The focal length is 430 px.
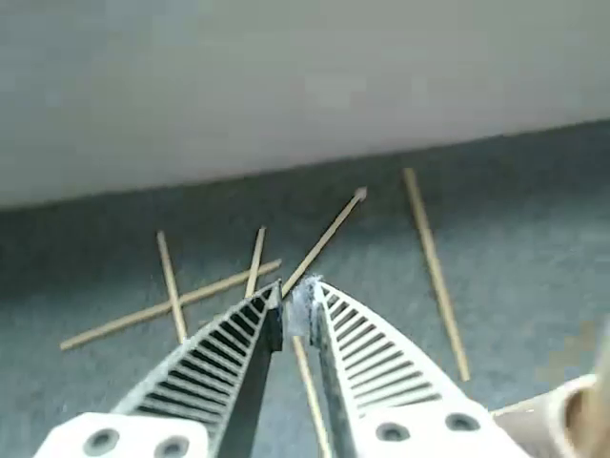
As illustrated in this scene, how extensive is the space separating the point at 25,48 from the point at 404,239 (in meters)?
0.320

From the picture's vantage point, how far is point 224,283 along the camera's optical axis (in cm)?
37.6

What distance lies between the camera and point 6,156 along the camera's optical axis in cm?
36.8

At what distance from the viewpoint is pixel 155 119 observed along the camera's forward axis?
35.1 cm

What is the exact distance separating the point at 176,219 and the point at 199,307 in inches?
3.91

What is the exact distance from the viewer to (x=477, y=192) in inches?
16.04

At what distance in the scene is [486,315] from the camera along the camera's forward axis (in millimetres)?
341

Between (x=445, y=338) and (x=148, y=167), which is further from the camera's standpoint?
(x=148, y=167)

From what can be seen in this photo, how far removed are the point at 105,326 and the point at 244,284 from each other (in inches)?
4.74

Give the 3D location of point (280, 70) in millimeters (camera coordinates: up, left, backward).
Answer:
(118, 18, -320)

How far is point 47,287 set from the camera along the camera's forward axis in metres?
0.390

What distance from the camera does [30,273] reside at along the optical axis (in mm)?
400

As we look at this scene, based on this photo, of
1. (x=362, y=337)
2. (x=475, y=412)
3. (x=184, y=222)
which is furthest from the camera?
(x=184, y=222)

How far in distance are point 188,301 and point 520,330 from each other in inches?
10.60

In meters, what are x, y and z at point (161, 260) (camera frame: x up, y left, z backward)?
(-0.028, 0.131, -0.395)

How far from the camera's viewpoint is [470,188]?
0.410m

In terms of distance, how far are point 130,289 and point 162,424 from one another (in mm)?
334

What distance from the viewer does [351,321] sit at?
11.0cm

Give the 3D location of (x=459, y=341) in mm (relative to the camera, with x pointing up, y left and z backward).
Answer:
(-85, -119, -330)

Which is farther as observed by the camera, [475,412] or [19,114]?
[19,114]

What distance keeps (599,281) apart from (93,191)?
45.7 cm

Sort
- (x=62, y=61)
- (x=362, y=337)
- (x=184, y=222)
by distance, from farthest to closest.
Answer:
(x=184, y=222), (x=62, y=61), (x=362, y=337)
